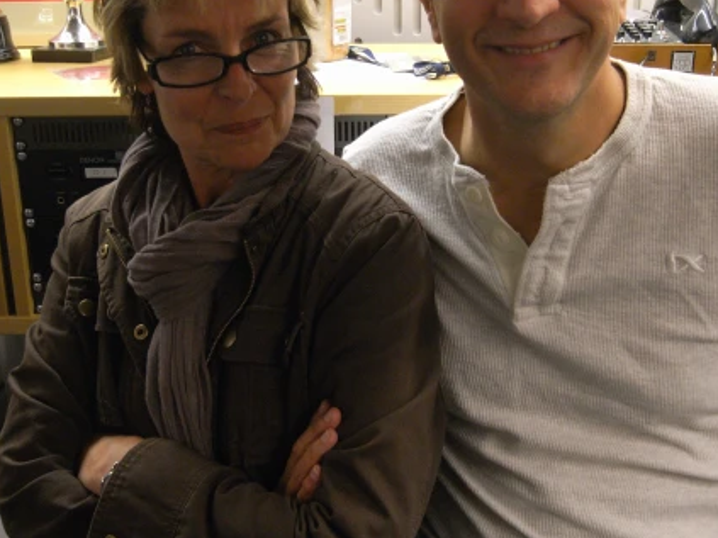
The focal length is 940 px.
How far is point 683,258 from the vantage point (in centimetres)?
101

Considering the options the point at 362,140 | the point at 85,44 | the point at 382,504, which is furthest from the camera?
the point at 85,44

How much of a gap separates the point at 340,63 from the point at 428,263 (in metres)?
0.62

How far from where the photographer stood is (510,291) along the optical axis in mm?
1059

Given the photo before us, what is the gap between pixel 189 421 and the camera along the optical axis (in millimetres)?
1012

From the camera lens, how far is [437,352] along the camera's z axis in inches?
41.2

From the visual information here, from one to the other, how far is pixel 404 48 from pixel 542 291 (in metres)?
0.79

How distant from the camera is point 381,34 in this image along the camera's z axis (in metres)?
1.83

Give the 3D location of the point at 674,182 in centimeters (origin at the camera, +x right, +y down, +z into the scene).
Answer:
(34, -9, 101)

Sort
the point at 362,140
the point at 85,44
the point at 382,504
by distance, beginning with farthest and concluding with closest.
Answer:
1. the point at 85,44
2. the point at 362,140
3. the point at 382,504

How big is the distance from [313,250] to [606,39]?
38 cm

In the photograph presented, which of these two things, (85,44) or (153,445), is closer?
(153,445)

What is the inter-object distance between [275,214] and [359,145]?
248mm

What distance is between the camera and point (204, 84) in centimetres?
96

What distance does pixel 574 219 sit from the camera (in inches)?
40.6

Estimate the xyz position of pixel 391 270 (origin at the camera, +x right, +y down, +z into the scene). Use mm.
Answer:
(34, 1, 980)

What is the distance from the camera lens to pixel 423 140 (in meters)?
1.16

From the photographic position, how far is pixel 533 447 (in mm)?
1085

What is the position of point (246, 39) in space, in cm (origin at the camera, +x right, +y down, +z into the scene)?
(-12, -24, 96)

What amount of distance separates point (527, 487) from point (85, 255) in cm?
58

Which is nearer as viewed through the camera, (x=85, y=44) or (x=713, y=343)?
(x=713, y=343)

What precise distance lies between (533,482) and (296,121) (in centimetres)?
49
